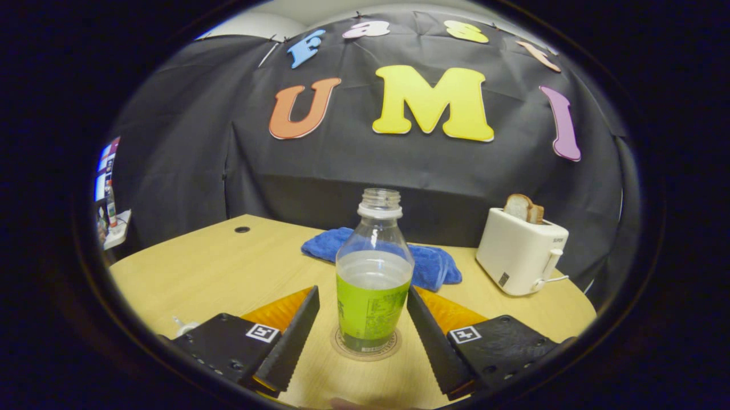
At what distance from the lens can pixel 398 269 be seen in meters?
0.121

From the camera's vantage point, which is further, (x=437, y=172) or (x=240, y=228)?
(x=240, y=228)

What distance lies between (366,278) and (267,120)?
3.194 ft

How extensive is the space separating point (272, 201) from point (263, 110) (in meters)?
0.590

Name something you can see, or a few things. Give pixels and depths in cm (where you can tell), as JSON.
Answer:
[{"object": "water bottle", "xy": [373, 279]}, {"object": "blue cloth", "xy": [433, 265], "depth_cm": 34.0}, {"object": "wooden table", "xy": [217, 267], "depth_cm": 29.2}, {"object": "round coaster", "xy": [366, 355]}, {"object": "white toaster", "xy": [522, 250], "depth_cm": 24.7}]

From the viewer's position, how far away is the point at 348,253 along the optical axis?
0.129 meters

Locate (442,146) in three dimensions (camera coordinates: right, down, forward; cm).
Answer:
(21.7, -20.7, 46.9)

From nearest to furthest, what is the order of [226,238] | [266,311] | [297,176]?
[266,311] < [226,238] < [297,176]

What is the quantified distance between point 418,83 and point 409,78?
0.042 metres

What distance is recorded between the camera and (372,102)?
529 mm

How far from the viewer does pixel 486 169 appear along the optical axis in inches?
16.81

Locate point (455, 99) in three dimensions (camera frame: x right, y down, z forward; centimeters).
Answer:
(27.3, -38.9, 42.2)

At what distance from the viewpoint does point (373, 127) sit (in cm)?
53.7

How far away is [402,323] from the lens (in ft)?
0.719

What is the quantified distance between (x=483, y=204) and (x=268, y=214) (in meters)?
0.855

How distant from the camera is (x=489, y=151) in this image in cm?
41.4

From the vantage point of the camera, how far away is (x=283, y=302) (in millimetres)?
110
